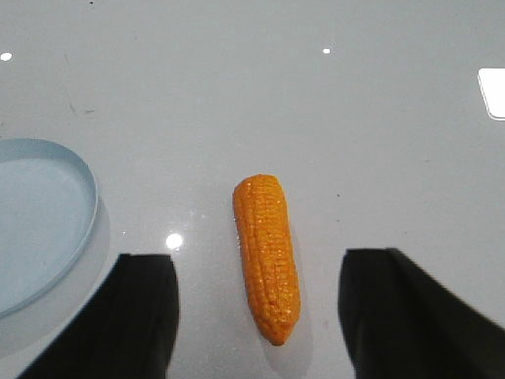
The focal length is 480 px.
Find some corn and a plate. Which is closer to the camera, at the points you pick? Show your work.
Corn: at (260, 207), depth ~ 37.6 cm
Plate: at (19, 199), depth ~ 44.6 cm
Comparison: 37.6 < 44.6
Answer: corn
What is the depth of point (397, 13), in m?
0.608
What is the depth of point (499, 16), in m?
0.593
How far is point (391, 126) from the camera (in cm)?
48.3
